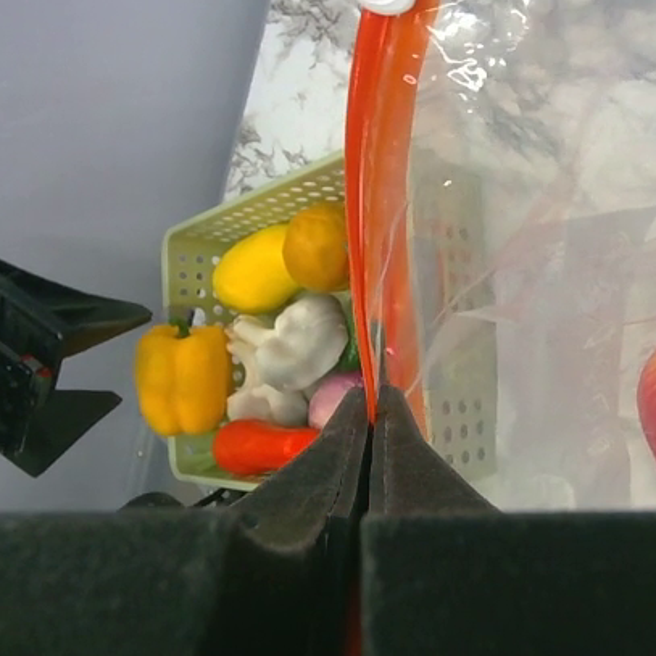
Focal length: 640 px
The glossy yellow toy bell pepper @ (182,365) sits 476 mm from the camera.
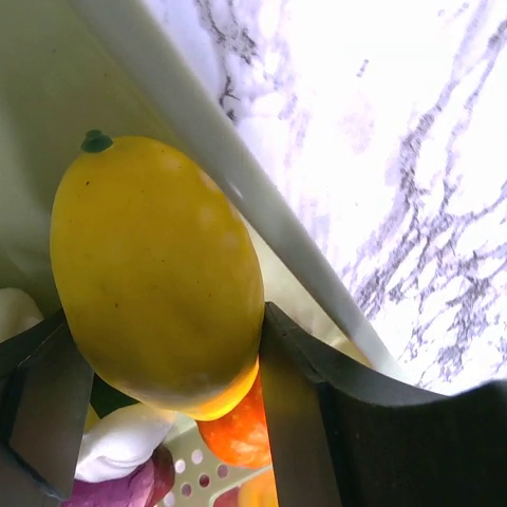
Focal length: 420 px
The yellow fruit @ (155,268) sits 97 mm from the camera.
